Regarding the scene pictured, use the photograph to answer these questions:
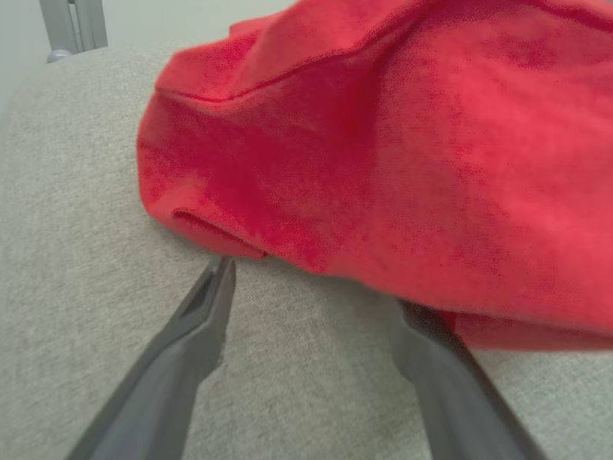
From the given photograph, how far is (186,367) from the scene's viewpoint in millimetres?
75

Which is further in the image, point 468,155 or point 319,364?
point 319,364

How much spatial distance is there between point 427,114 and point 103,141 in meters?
0.188

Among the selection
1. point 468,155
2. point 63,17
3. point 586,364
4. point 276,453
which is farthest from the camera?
point 63,17

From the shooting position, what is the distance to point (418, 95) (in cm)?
7.7

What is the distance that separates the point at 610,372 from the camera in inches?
5.20

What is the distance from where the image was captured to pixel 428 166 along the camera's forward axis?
0.255 ft

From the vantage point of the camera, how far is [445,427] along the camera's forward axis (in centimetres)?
6.8

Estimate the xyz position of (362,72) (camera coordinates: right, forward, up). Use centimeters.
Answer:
(1.2, 8.2, 3.4)

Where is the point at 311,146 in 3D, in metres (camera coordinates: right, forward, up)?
(0.001, 0.102, 0.023)

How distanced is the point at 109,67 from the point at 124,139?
0.333 feet

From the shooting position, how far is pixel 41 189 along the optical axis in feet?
0.602

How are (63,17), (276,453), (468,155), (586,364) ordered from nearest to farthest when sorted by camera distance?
1. (468,155)
2. (276,453)
3. (586,364)
4. (63,17)

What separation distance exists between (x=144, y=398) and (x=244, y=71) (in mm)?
81

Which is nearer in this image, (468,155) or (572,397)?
(468,155)

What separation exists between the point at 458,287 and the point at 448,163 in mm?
25

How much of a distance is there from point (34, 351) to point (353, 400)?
115 millimetres

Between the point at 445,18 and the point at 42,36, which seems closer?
the point at 445,18

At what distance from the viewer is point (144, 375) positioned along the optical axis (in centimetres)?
6.8

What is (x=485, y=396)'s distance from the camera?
6.7 centimetres

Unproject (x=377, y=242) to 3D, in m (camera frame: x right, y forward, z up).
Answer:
(0.018, 0.093, -0.003)

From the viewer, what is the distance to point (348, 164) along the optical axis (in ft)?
0.326

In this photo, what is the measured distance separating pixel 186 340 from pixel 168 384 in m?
0.011
